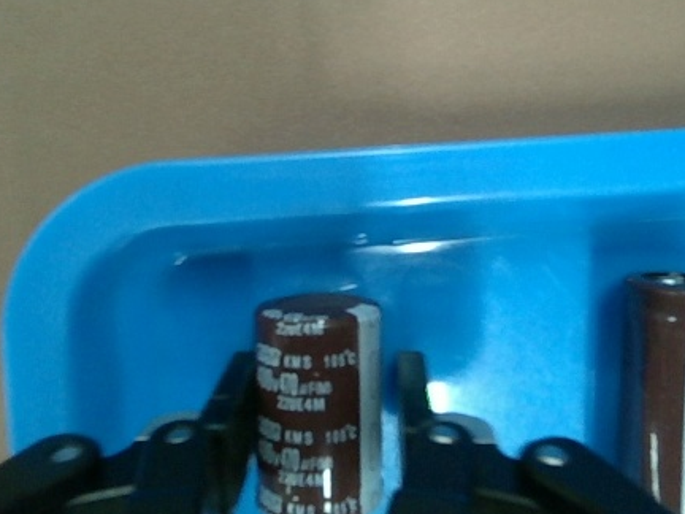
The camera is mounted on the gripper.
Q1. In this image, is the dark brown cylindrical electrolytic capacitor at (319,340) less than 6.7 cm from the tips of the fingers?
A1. Yes

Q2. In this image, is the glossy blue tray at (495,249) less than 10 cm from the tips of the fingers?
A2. Yes

